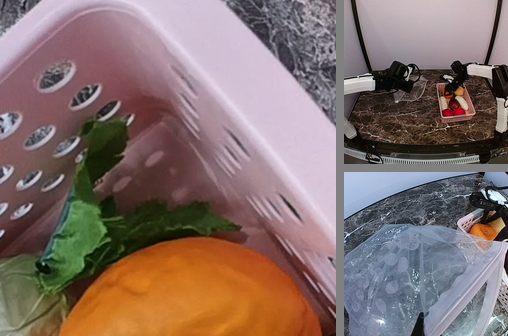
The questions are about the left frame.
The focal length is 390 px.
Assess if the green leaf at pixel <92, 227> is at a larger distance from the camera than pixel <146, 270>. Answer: Yes
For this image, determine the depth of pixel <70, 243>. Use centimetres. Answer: 11.3 cm
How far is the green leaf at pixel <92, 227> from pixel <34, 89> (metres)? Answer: 0.049 m
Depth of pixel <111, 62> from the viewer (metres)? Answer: 0.080 m
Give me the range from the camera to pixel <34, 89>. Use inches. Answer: 2.8 in
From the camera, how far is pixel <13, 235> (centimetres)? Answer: 13.4 cm
